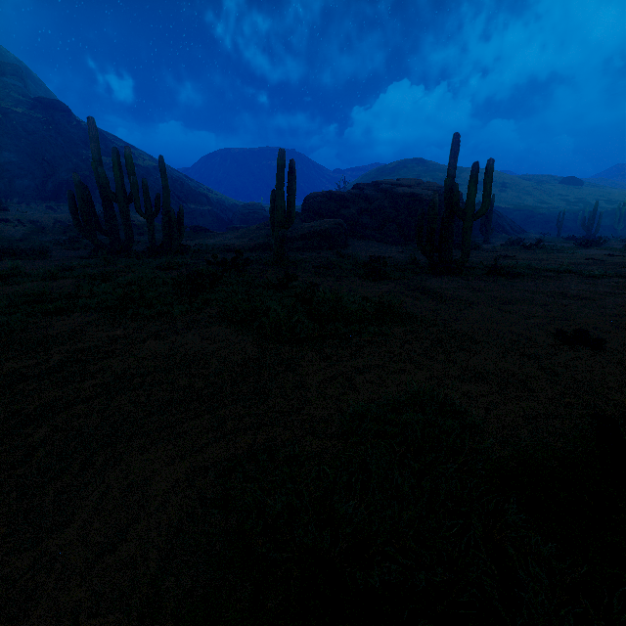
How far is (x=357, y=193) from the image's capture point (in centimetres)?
2353

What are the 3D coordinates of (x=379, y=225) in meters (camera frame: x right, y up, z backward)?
(4.41, 5.85, -20.91)

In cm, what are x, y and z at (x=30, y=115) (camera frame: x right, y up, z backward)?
(-3708, 2590, -4112)

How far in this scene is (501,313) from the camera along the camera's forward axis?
16.7 feet

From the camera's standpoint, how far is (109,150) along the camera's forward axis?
4659 centimetres

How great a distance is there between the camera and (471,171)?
8.71 meters

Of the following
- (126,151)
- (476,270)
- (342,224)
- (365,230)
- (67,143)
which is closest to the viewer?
(476,270)

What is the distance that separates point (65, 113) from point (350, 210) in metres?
53.0

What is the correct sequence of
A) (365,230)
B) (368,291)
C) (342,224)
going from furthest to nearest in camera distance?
(365,230)
(342,224)
(368,291)

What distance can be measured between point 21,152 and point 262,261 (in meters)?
44.0

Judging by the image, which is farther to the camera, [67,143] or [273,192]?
[67,143]

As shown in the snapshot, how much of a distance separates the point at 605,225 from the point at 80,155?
8015 cm

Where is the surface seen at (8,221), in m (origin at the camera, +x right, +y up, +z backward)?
(-20.93, 6.28, -21.50)

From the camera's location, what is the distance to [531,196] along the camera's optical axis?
65125 mm

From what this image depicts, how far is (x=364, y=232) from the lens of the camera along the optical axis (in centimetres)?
2020

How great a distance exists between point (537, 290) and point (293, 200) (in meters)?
7.19

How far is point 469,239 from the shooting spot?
9109 mm

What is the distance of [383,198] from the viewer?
21.9 m

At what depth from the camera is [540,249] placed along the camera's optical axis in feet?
53.2

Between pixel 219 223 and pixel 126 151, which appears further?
pixel 219 223

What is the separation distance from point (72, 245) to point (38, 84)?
82501mm

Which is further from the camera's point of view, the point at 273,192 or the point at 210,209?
the point at 210,209

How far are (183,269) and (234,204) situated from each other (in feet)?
179
